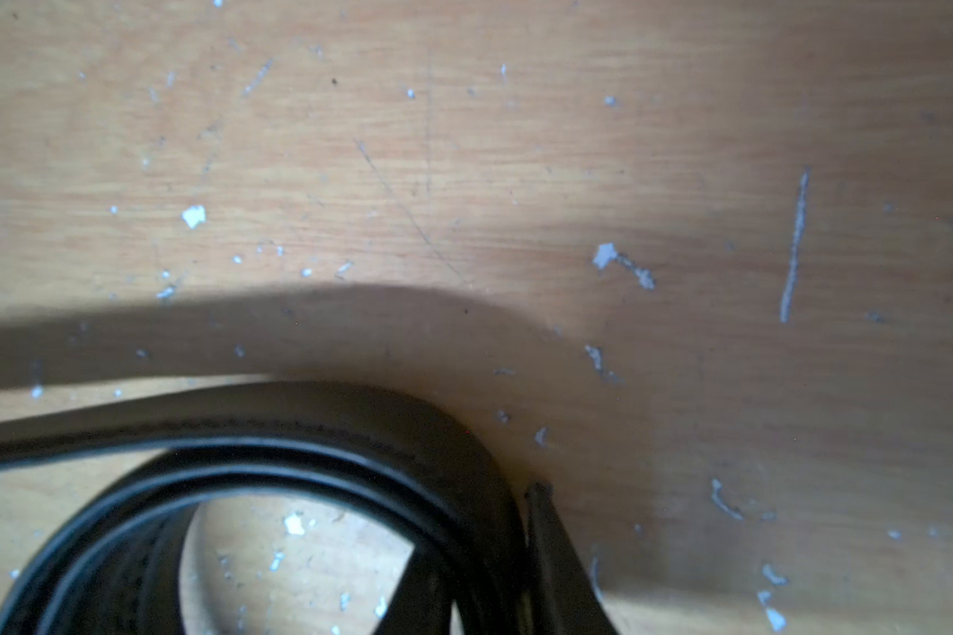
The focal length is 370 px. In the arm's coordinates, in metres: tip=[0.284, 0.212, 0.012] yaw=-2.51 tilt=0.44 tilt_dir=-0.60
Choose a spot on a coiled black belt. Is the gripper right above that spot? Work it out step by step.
Coiled black belt: pixel (104, 564)
Spot straight below the gripper: (478, 512)
Error right in the picture ≈ -0.094 m
Error up in the picture ≈ -0.013 m
Picture right, in the arm's axes = (cos(yaw), sin(yaw)) = (cos(-2.51), sin(-2.51)) = (-0.807, -0.590)
Picture up, in the arm's axes = (-sin(yaw), cos(yaw)) = (0.590, -0.807)
Move = error right × picture right + error up × picture up = -0.094 × (-0.807, -0.590) + (-0.013) × (0.590, -0.807) = (0.068, 0.066) m
Goal = tip + move = (0.284, 0.212) + (0.068, 0.066) = (0.352, 0.278) m
Length of the move = √(0.068² + 0.066²) = 0.095 m
Lined up (within 0.02 m)? 0.095 ≥ 0.02, so no
